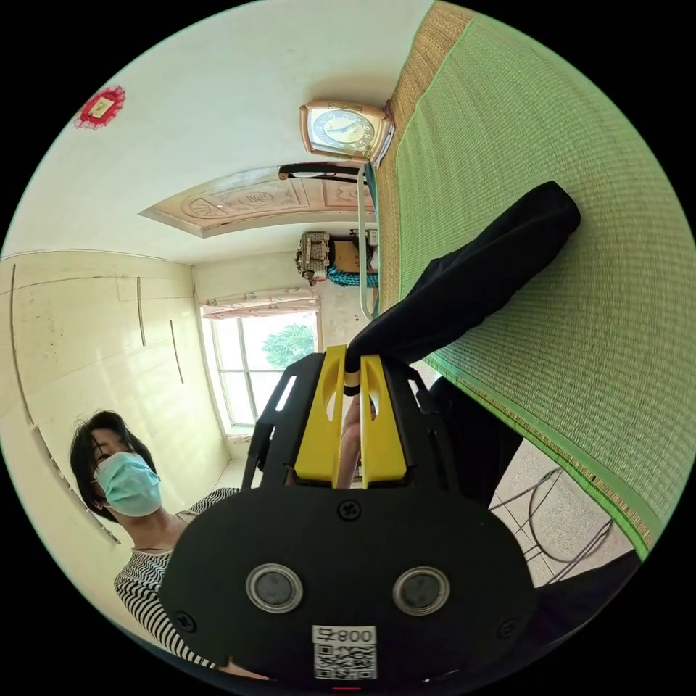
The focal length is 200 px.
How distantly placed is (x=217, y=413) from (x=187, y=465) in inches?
47.50

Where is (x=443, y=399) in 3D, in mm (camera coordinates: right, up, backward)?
(172, -86, -362)

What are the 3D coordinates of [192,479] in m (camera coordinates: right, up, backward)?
(-2.524, -1.976, -2.264)

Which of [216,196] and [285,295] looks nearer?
[216,196]

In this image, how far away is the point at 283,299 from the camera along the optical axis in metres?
2.70

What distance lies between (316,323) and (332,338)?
1.050ft

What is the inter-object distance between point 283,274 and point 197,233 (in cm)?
130.8

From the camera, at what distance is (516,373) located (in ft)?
0.65

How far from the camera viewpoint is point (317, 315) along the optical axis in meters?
2.83

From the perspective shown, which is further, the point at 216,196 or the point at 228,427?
the point at 228,427

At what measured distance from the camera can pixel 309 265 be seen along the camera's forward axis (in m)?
1.96

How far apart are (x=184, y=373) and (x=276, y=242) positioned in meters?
2.38

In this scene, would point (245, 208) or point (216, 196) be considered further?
point (245, 208)

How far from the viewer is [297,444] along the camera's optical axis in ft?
0.22

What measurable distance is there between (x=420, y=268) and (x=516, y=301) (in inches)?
12.26

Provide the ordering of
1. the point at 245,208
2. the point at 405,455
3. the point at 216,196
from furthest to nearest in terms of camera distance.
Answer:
the point at 245,208 → the point at 216,196 → the point at 405,455

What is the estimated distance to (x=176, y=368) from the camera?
235.4cm

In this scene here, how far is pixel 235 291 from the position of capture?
2.73 m

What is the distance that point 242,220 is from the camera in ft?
5.16

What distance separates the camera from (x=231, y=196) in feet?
3.53

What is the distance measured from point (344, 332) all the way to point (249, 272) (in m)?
1.68

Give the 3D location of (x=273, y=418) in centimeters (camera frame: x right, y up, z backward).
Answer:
(-3.1, -2.6, -7.5)

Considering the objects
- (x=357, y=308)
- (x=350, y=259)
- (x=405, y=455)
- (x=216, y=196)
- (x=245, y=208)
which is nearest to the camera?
(x=405, y=455)
